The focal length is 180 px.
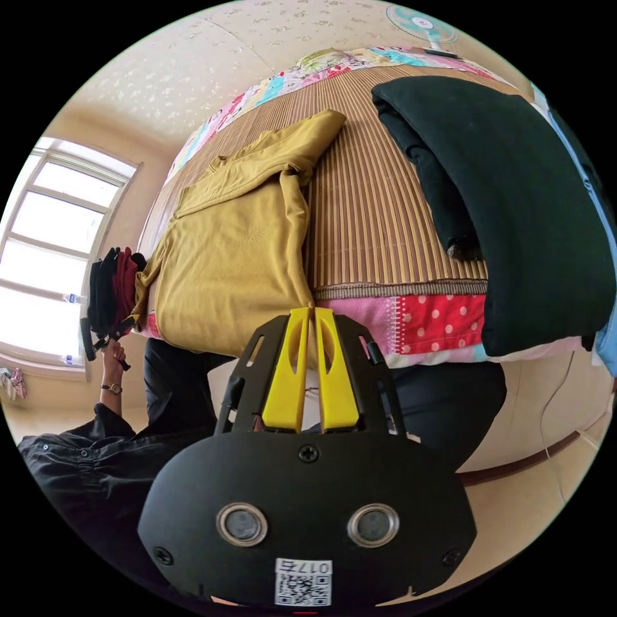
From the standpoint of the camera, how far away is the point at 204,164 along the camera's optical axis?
64.7 cm

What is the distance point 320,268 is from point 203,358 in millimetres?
751

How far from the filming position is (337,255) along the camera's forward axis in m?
0.268

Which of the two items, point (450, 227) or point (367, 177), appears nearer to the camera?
point (450, 227)

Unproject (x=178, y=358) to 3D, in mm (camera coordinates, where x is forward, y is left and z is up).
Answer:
(669, 573, -200)

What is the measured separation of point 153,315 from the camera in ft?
1.908

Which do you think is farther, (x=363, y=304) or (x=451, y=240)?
(x=363, y=304)

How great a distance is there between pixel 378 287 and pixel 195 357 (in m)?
0.824

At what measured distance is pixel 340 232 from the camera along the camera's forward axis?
27.1 centimetres

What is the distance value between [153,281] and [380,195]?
0.894 m

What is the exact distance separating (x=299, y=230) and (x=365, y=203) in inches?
4.78

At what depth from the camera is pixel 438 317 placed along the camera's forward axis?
20.7cm

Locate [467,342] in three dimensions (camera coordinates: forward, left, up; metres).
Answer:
(0.191, -0.224, -0.040)

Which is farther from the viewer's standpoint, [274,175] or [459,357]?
[274,175]

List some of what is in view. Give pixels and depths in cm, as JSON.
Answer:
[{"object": "mat", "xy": [379, 205], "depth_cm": 24.9}]

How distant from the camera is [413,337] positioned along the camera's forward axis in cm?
22.2

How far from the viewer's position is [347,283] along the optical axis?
25.6 centimetres

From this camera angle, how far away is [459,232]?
0.159m
